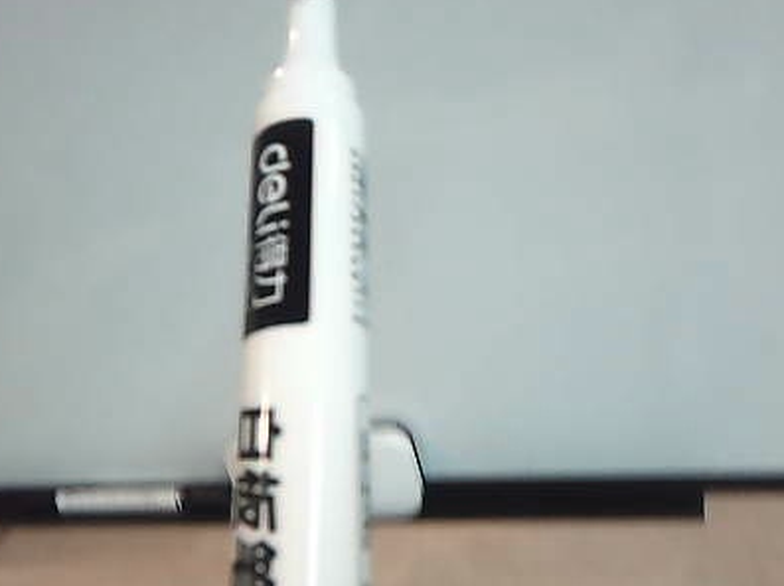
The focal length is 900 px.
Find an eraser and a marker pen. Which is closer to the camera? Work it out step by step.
Eraser: pixel (395, 464), depth ≈ 55.7 cm
Marker pen: pixel (297, 411), depth ≈ 9.6 cm
Compare the depths: 9.6 < 55.7
Answer: marker pen
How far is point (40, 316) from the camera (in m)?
0.594
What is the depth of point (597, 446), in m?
0.536
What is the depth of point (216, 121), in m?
0.484
